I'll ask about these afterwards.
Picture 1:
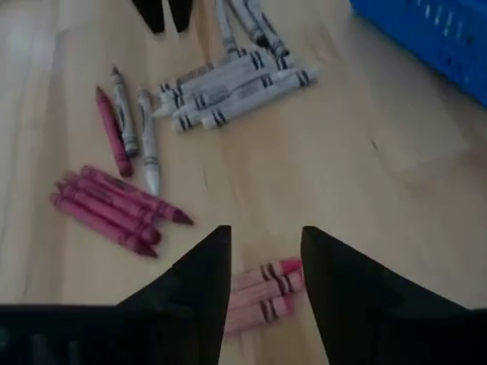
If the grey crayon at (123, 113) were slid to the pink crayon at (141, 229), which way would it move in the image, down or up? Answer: Down.
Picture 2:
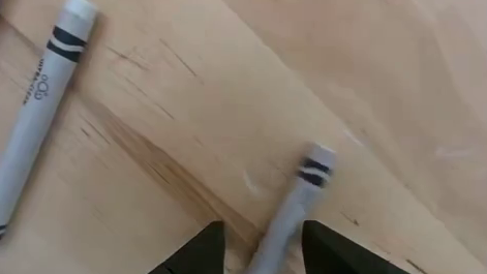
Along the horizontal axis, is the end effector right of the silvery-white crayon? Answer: Yep.
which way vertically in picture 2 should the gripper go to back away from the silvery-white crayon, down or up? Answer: Down.
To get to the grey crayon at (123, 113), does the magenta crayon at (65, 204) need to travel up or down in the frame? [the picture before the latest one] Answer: Up.
